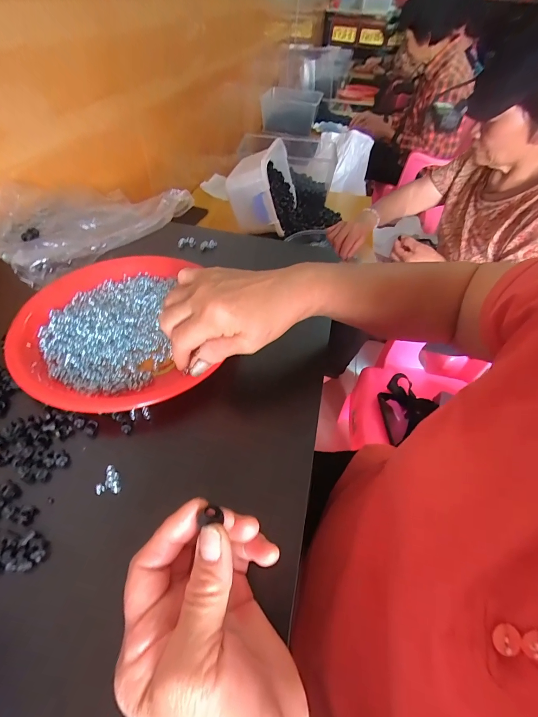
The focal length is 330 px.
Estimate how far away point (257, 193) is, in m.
0.866
